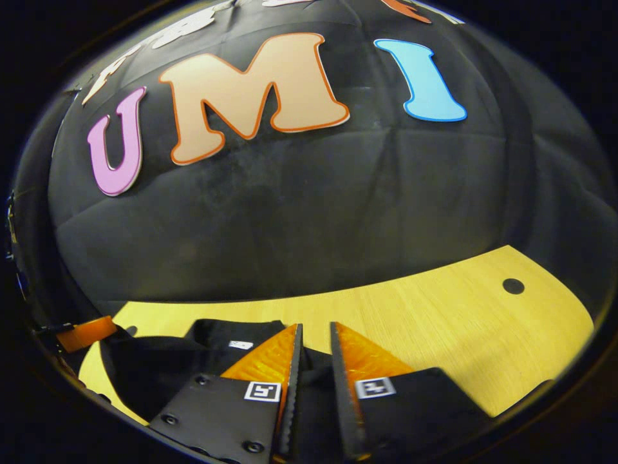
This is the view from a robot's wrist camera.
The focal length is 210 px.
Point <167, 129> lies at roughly 12 in from the camera.
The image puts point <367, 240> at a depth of 15 in.
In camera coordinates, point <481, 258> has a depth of 14 in.
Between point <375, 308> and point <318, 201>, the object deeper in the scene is point <318, 201>.
